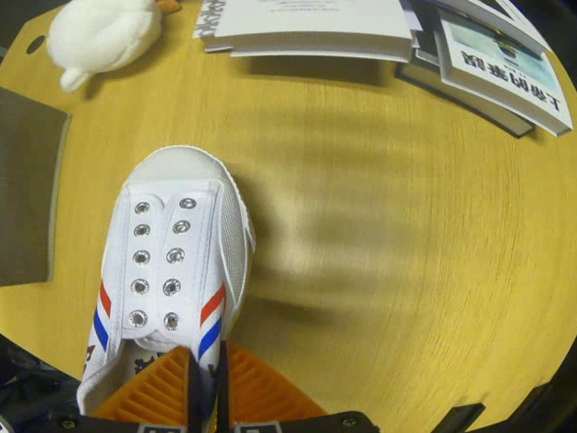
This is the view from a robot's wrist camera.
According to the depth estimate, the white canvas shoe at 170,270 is 13.1 cm from the camera.
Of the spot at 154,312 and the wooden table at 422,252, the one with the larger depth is the wooden table at 422,252.
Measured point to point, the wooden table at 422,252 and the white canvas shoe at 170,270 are 22.2 cm apart.
